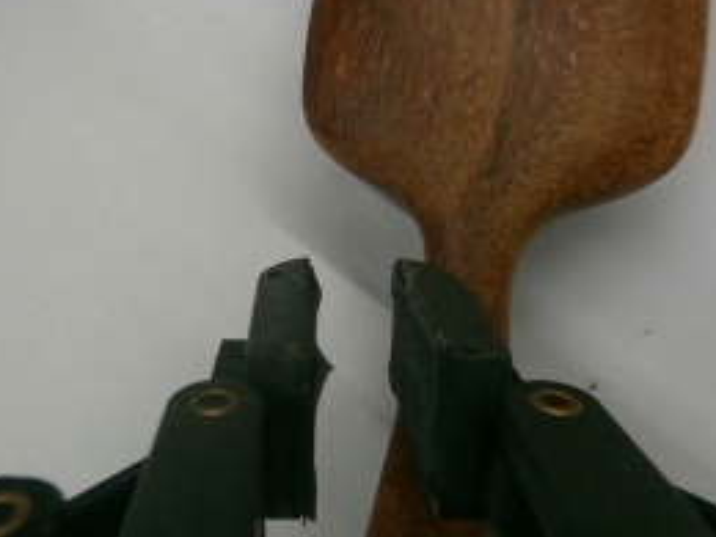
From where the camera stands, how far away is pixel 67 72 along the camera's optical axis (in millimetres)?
177

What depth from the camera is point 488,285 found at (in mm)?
102

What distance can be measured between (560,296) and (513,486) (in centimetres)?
7.8

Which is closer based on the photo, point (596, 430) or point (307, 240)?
point (596, 430)

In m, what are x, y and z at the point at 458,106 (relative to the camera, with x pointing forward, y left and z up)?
(0.107, -0.017, 0.028)

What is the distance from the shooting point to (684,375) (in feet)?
0.439

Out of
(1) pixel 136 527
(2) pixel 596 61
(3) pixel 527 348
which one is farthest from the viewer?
(3) pixel 527 348

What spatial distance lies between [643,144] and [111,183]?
12.9cm

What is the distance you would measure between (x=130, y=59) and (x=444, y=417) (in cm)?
15.2

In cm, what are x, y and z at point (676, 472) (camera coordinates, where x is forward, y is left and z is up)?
(12.7, -6.4, -4.1)

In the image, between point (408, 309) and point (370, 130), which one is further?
point (370, 130)

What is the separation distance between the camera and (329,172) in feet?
0.517

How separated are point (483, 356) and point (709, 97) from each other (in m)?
0.121

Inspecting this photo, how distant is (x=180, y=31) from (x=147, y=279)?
0.080 metres

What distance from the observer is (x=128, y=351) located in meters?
0.144

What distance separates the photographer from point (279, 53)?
0.173 meters

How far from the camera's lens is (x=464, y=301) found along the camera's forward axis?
0.291 ft

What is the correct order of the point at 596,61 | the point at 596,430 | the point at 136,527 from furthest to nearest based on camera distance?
1. the point at 596,61
2. the point at 596,430
3. the point at 136,527

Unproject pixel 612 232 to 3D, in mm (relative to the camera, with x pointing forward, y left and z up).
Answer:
(146, -59, 8)

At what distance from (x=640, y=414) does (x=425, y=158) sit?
73 mm

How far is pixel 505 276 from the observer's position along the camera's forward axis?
0.103 metres

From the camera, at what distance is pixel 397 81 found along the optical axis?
112 mm
